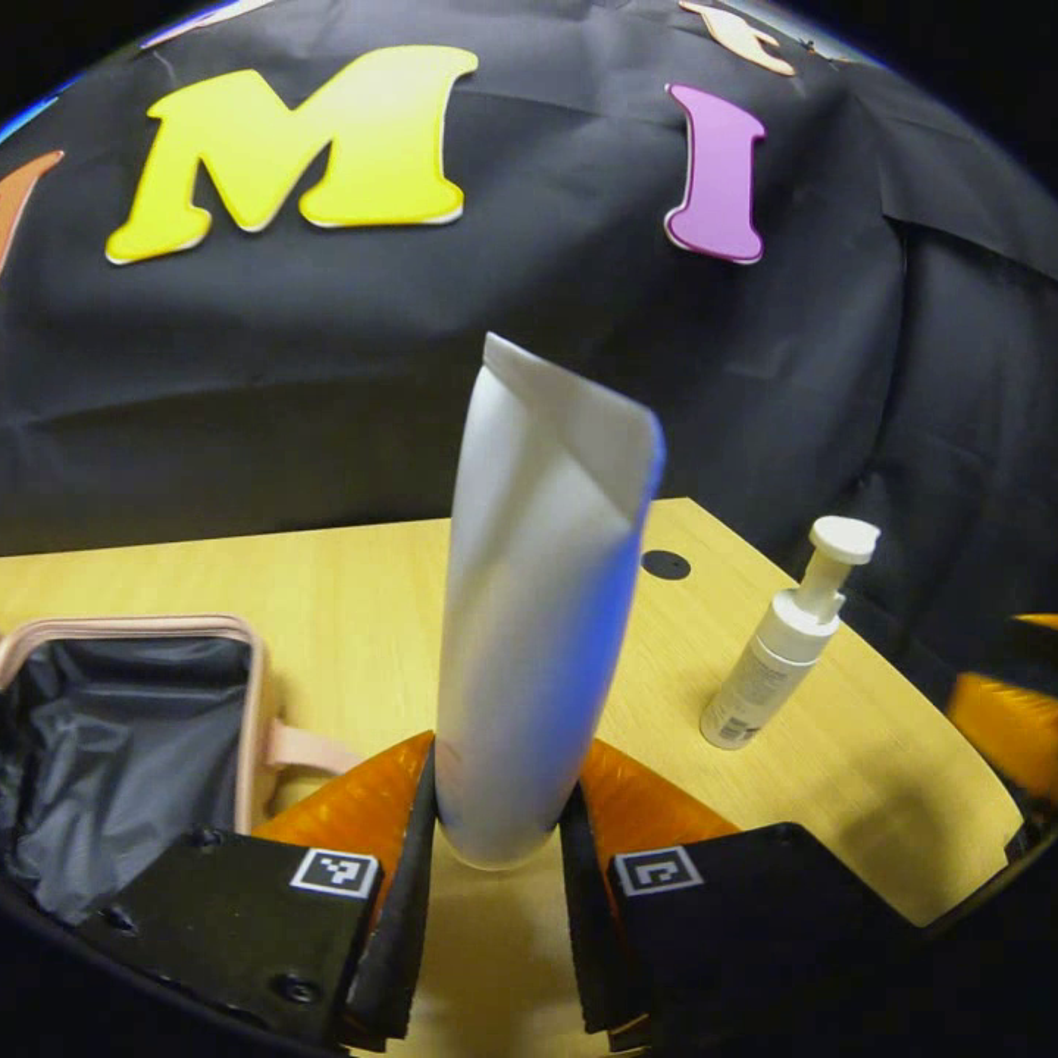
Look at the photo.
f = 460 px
Q1. Please compare the white pump bottle at (x=782, y=645) and the white tube at (x=532, y=603) and say which is nearer to the camera. Reply in plain English.
A1. The white tube, it seems.

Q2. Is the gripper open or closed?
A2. Closed around an object

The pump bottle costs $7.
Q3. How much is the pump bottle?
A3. The pump bottle costs $7.

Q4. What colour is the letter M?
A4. The letter M is yellow.

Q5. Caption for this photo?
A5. A robot gripper holds up a tube over a wooden table with an open case and a pump bottle.

Q6. Confirm or deny: the white tube at (x=532, y=603) is wider than 2 centimetres.
A6. Yes

